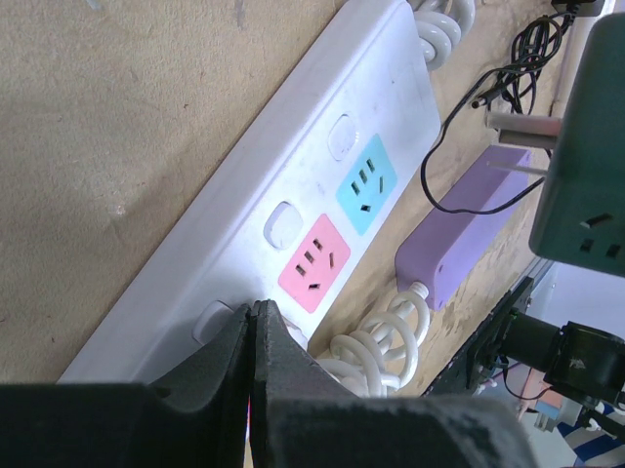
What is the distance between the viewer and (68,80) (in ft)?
0.361

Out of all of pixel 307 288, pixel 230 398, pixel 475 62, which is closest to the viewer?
pixel 230 398

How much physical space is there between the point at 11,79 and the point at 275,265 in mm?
96

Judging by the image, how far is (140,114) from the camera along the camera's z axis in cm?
12.8

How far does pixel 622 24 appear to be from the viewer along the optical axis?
11.1 centimetres

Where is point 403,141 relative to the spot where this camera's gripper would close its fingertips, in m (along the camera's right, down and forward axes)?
(0.059, -0.066, 0.042)

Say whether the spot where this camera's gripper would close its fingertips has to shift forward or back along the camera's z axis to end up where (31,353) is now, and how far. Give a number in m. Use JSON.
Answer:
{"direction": "back", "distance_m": 0.024}

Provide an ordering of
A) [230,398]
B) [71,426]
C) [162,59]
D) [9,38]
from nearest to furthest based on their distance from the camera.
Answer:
[71,426] < [230,398] < [9,38] < [162,59]

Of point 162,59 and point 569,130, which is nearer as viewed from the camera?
point 569,130

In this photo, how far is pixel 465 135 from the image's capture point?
12.62 inches

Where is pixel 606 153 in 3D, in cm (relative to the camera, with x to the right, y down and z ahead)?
(6.7, -1.9, 10.1)

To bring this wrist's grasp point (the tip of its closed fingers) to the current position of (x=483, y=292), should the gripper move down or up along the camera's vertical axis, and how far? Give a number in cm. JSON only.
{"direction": "down", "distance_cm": 4.3}

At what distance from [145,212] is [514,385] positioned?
584 millimetres

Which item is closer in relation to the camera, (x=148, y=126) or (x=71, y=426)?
(x=71, y=426)

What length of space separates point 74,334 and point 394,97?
148 millimetres

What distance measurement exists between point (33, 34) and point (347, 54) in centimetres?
9.8

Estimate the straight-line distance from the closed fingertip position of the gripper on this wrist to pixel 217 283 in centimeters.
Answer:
2.0

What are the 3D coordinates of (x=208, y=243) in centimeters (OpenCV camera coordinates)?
(-3.3, 0.3, 13.2)

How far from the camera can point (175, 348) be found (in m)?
0.128

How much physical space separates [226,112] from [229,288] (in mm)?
65

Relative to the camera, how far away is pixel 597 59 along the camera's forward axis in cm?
11.1

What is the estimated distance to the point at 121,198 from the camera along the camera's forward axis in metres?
0.132

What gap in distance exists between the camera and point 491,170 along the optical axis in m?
0.340

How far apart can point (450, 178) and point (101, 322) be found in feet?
0.877

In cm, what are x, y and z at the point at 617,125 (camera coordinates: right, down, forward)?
(7.1, -2.5, 10.3)

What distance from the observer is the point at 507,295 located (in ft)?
1.946

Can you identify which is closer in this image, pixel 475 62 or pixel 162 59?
pixel 162 59
